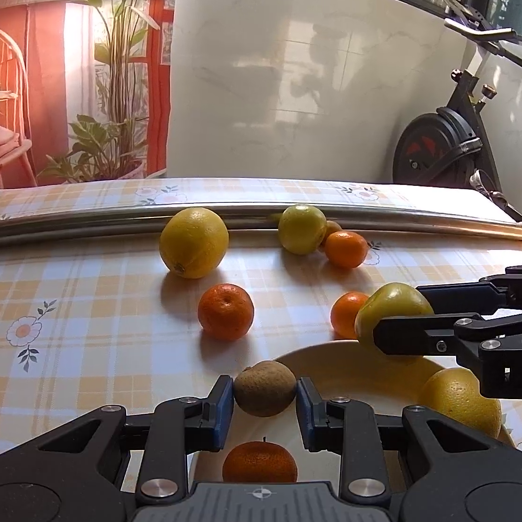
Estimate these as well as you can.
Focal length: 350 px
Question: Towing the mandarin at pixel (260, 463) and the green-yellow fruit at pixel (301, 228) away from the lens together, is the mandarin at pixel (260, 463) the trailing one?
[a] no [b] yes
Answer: b

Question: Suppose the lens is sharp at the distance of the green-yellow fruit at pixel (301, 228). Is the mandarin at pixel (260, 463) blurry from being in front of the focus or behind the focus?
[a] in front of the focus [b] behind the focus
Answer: a

